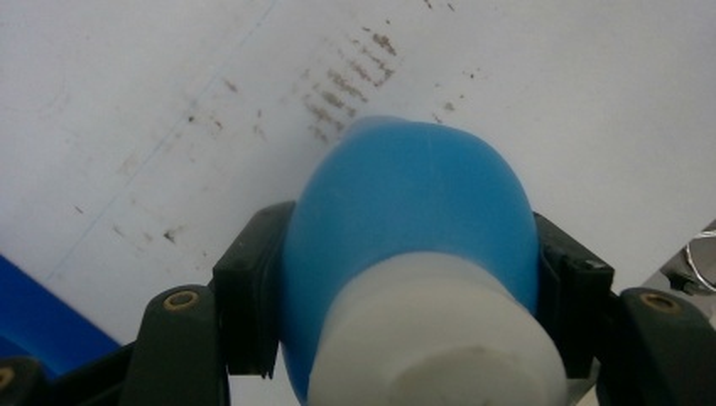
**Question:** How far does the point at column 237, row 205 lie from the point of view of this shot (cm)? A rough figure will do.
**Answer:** Around 23 centimetres

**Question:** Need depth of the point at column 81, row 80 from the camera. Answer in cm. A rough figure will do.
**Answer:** Around 22 centimetres

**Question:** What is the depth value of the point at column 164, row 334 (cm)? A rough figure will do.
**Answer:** Around 6 centimetres

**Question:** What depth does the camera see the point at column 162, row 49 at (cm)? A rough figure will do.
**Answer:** Around 21 centimetres

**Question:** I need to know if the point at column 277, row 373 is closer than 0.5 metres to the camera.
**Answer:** Yes

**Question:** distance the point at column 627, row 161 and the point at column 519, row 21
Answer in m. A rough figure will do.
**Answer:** Around 0.11 metres

